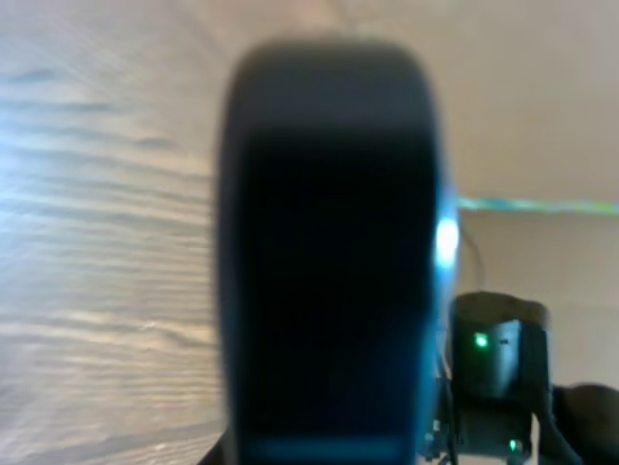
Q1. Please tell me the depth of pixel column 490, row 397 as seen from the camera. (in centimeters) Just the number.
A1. 29.5

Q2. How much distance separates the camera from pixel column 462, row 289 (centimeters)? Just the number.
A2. 106.1

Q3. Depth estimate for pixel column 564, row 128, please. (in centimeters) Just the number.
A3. 66.1

